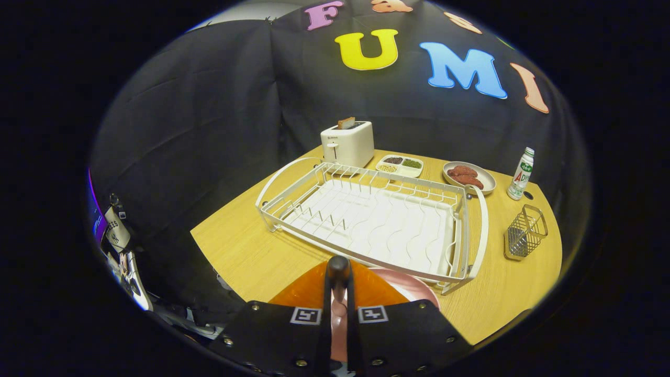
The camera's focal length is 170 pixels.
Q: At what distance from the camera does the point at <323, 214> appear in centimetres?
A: The camera is 40.7 cm from the point at <323, 214>.
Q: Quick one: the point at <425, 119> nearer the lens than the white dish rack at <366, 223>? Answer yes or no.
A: No
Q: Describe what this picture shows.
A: A fisheye view from a gripper shows a wooden table with a white dish rack, a toaster, a divided tray, a bowl of reddish-brown items, a bottle and a small wire basket, in front of a black backdrop with colourful letters.
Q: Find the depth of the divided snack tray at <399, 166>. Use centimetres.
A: Maybe 58.6 cm.
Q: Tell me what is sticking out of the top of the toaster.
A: A slice of what looks like bread is sticking out of the toaster.
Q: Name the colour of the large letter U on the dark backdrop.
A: The letter U is yellow.
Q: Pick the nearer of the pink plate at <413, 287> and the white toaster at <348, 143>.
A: Looks like the pink plate.
